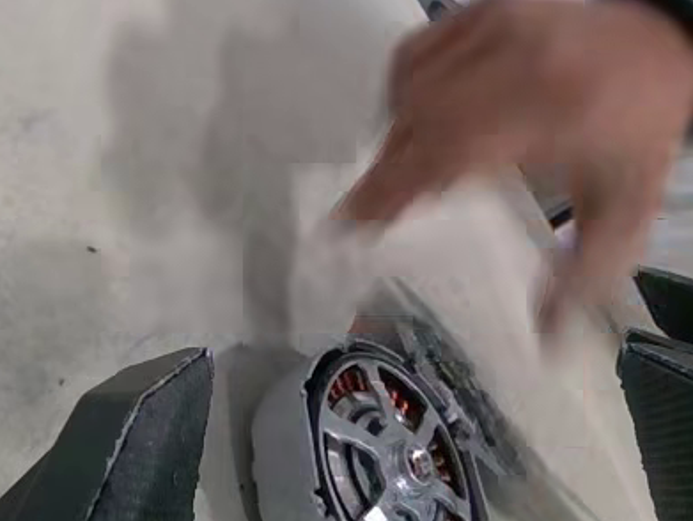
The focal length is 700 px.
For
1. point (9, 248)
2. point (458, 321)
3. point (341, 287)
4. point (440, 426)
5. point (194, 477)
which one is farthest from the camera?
point (458, 321)

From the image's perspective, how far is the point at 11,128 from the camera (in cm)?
18.3

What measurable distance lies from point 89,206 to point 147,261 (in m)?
0.021

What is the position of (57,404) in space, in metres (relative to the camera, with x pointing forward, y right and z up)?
(0.147, -0.062, -0.031)

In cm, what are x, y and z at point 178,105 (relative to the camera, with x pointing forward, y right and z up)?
(24.9, -6.0, 5.5)

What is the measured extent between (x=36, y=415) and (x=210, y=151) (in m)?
0.129

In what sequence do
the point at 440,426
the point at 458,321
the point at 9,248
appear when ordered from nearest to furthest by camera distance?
the point at 9,248 → the point at 440,426 → the point at 458,321

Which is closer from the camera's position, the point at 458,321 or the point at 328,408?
the point at 328,408

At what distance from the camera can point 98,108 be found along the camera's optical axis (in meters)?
0.214

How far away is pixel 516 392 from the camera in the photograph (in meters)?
0.341

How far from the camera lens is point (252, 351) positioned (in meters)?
0.207

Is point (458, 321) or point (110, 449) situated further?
point (458, 321)

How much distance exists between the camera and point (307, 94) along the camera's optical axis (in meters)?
0.339

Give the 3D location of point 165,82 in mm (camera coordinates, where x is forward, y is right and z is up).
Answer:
(251, -64, 63)

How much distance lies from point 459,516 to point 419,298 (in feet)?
0.434

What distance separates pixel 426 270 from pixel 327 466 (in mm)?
183

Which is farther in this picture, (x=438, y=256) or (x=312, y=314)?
(x=438, y=256)

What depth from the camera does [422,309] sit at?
31.0 cm

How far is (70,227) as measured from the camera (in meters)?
0.179

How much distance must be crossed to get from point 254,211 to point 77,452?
184 mm

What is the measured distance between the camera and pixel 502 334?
0.368m

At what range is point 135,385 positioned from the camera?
8.1 centimetres
